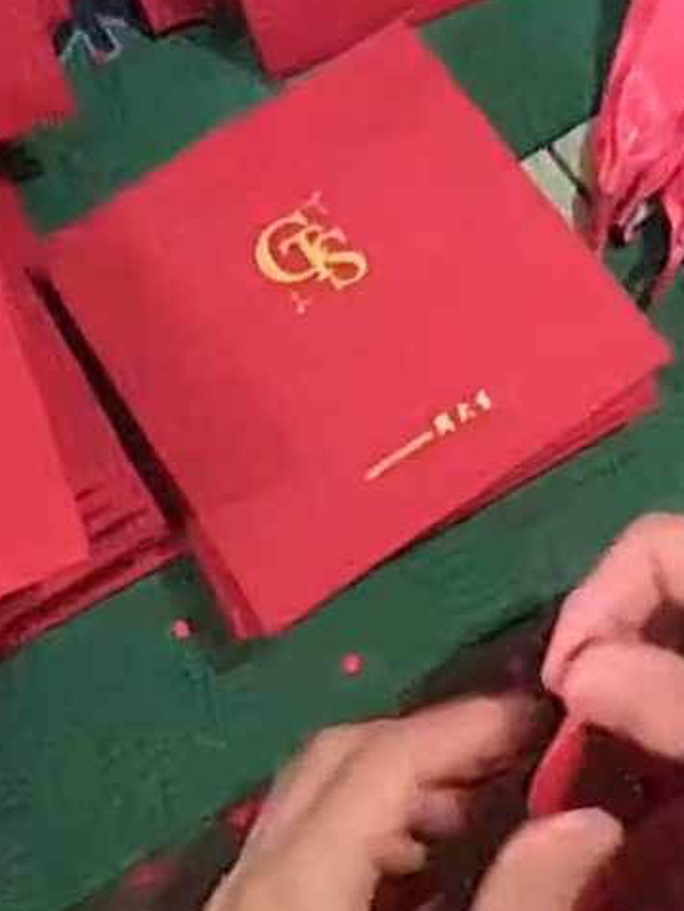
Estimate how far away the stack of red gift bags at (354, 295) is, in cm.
37.2
